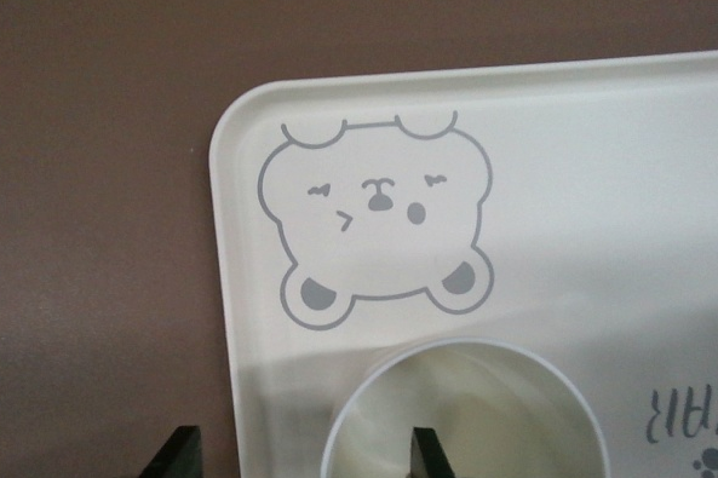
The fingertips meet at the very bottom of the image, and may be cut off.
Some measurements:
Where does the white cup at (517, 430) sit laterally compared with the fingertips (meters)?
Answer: 0.080 m to the right
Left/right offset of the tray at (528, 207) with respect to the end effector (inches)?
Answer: 3.8 in to the right
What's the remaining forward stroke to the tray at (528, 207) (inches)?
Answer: 2.1 in
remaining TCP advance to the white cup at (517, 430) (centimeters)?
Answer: 1.5 cm
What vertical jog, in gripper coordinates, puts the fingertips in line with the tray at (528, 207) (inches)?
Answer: 3.6 in up
